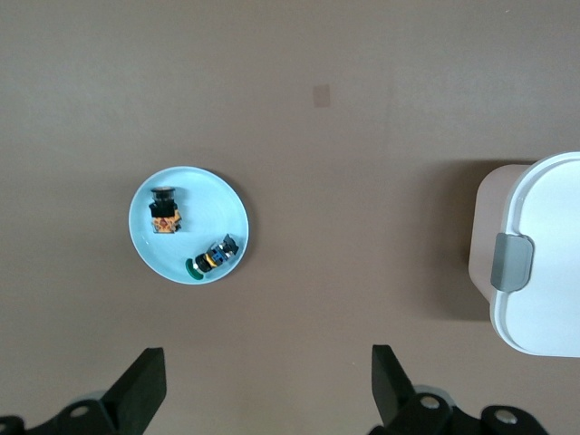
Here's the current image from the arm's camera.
What is the two-direction offset between the gripper axis and the light blue plate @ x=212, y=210? 11.4 centimetres to the left, then 4.5 centimetres up
How far ahead along the tool axis is the light blue plate from the TCP? 38.2 centimetres
